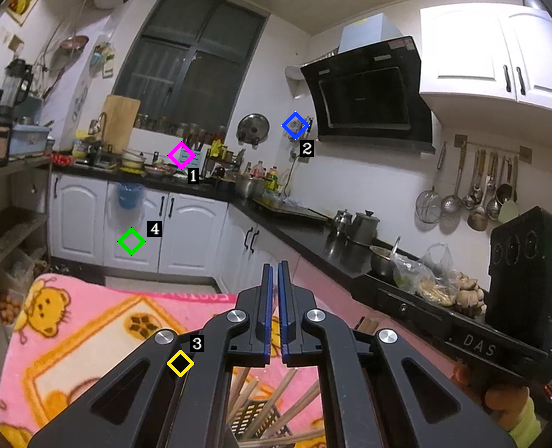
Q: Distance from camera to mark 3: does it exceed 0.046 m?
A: yes
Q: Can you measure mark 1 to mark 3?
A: 1.94 m
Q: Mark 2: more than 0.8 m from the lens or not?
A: yes
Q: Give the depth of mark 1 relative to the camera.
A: 1.74 m
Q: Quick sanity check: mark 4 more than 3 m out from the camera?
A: no
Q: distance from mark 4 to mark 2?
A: 1.65 m
